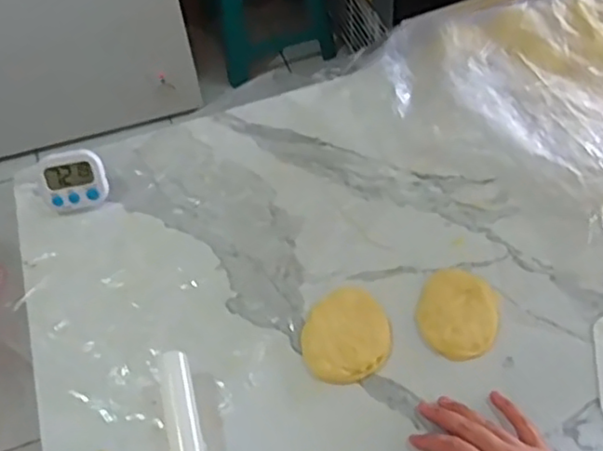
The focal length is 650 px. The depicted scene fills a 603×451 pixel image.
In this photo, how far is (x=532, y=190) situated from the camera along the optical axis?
0.614 meters

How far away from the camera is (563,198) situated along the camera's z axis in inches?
23.24

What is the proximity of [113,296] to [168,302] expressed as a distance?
5.6cm

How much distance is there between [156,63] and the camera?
1.726m

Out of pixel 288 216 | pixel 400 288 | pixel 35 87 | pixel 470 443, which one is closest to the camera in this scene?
pixel 470 443

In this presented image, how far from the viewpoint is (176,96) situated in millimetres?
1802

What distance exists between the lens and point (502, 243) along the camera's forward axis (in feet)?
2.088

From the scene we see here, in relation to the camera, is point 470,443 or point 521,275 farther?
point 521,275

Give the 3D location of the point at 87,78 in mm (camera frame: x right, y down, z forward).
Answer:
(-548, -375, 1701)

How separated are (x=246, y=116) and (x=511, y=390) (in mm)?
429

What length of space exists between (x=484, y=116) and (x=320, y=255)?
0.217m

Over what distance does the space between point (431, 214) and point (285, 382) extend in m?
0.230

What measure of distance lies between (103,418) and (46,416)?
51 mm

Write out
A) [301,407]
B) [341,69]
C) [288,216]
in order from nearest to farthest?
[301,407] < [288,216] < [341,69]

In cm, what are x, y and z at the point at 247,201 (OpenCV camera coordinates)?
(-5.6, -2.5, 69.1)

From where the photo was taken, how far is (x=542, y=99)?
26.53 inches

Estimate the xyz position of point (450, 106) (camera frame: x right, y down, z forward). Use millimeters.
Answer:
(156, -123, 676)

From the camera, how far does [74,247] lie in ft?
2.228

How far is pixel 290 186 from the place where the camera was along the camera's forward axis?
70.3cm

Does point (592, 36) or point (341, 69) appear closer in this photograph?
point (592, 36)

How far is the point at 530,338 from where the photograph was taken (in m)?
0.579

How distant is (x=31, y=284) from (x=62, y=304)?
0.191 ft

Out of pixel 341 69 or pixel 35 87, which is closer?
pixel 341 69
